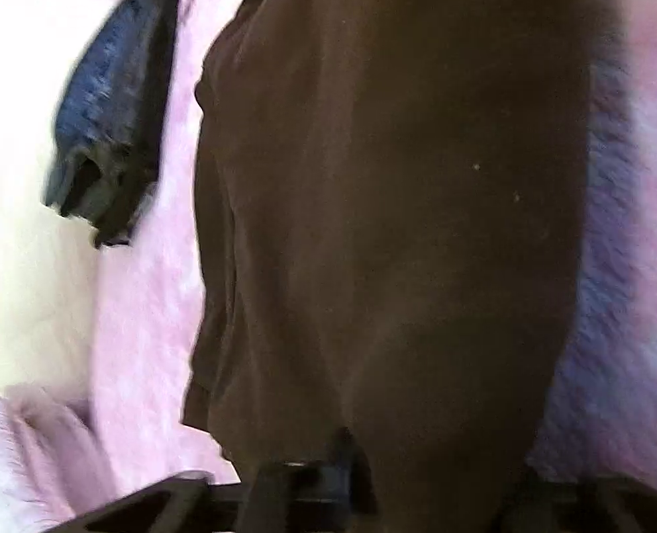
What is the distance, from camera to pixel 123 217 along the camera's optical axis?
612 mm

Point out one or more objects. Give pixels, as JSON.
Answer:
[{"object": "brown garment", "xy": [406, 198]}]

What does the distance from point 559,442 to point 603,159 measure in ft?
0.280

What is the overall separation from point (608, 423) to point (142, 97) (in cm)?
64.1

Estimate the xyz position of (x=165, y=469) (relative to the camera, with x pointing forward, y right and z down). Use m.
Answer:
(0.443, -0.168, 0.196)

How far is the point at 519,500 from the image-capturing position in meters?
0.079

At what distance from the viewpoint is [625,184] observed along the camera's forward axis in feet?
0.389

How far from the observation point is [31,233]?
907mm

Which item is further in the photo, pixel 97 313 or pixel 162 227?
pixel 97 313

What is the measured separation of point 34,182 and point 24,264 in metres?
0.173

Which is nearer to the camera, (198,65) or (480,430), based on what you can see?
(480,430)

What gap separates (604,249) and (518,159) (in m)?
0.053

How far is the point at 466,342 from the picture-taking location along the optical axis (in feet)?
0.280

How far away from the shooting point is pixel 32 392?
3.129 ft

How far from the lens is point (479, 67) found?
0.094 metres

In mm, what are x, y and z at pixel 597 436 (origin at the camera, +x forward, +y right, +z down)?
(116, 75, 47)

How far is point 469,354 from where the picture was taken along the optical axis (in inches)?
3.35

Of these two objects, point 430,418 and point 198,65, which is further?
point 198,65
